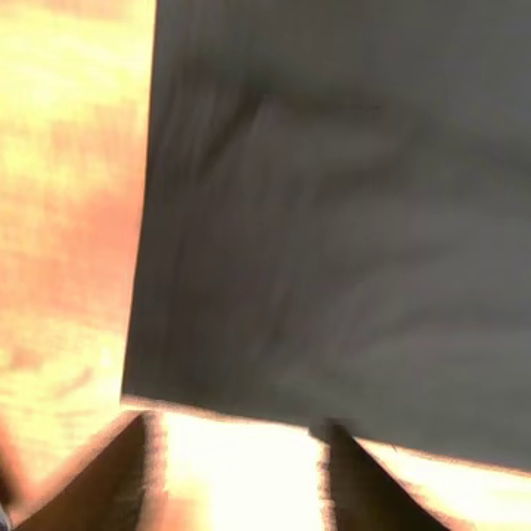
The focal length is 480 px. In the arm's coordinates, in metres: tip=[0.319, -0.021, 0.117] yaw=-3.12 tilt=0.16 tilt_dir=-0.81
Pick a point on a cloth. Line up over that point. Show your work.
Cloth: pixel (424, 273)
Spot straight below the gripper: (270, 243)
Error right in the picture ≈ 0.071 m
Error up in the picture ≈ -0.012 m
Picture right, in the arm's axes = (cos(yaw), sin(yaw)) = (cos(-3.12), sin(-3.12)) = (-1.000, -0.022)
Picture up, in the arm's axes = (-sin(yaw), cos(yaw)) = (0.022, -1.000)
Move = error right × picture right + error up × picture up = 0.071 × (-1.000, -0.022) + (-0.012) × (0.022, -1.000) = (-0.071, 0.010) m
New position = tip + move = (0.319, -0.021) + (-0.071, 0.010) = (0.248, -0.011) m
Length of the move = √((-0.071)² + 0.010²) = 0.072 m
Lined up before moving (within 0.02 m)? 0.072 ≥ 0.02, so no
